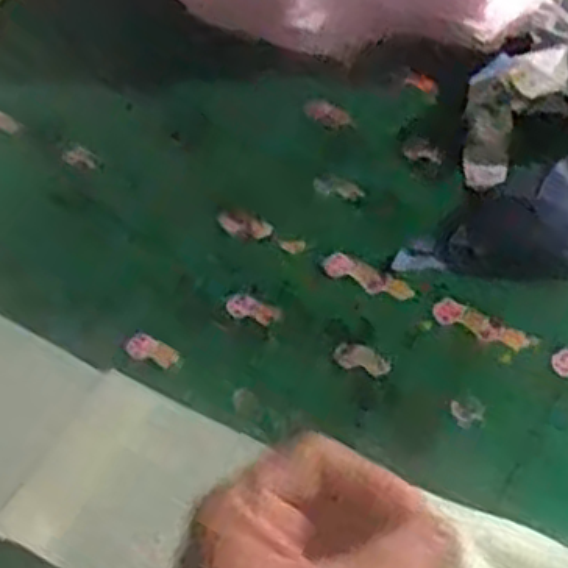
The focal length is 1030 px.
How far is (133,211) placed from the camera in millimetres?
686

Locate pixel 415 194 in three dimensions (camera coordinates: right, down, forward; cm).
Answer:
(8.4, -5.7, 65.6)

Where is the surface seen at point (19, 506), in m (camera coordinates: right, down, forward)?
(-0.143, 0.123, 0.585)

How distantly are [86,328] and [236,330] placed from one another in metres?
0.092

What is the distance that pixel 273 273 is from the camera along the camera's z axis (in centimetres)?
64.4

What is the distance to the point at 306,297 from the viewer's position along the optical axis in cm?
62.9

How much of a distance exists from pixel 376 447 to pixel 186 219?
202mm

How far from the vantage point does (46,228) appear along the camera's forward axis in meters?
0.695

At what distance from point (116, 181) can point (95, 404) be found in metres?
0.161

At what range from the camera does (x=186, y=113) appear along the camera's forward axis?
2.419ft

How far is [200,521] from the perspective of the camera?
40.2cm

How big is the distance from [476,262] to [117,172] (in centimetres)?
24.8

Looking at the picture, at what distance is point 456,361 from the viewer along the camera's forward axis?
0.588m

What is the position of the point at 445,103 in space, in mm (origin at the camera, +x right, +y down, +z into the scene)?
(109, -121, 695)

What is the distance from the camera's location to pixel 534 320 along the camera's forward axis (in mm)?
593

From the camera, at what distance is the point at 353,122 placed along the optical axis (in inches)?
27.71
